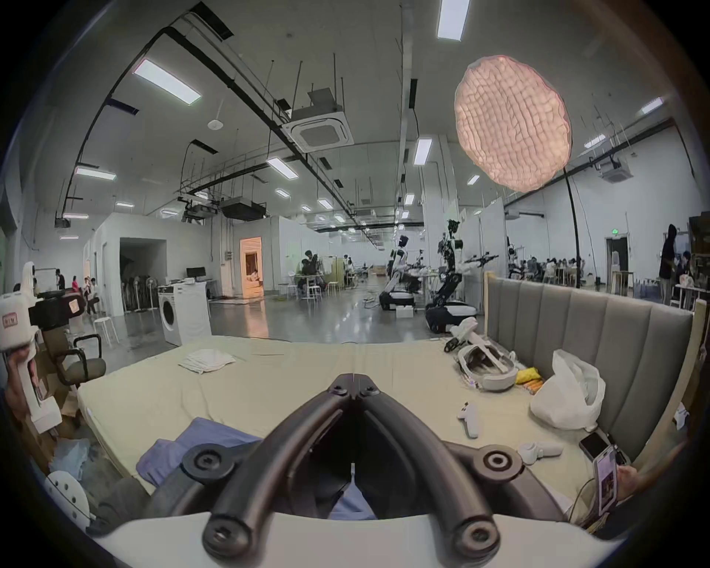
Query: Let me check the distance from the spot at (x=356, y=188) to the spot at (x=478, y=445). Give it in metres. Round it.
Result: Close to 9.0 m.
Query: From the camera, how far is the spot at (x=365, y=337) in metres? Round it.
Result: That's 2.8 m.
Query: the depth at the spot at (x=395, y=119) in metres? Round it.
Result: It's about 4.7 m away.
Query: Distance of the spot at (x=464, y=416) relative to the spot at (x=246, y=206) in metres? Round it.
Result: roughly 7.8 m
Query: If I'm looking through this camera, how far away is the spot at (x=208, y=164) in metres? Round it.
Result: I'd say 5.7 m.
Query: What's the distance to the spot at (x=356, y=188) from the camera position in metres? Round it.
Result: It's roughly 8.2 m from the lens.
Query: distance camera the spot at (x=464, y=416)
Give it in metres. Round it.
Result: 0.5 m or so.
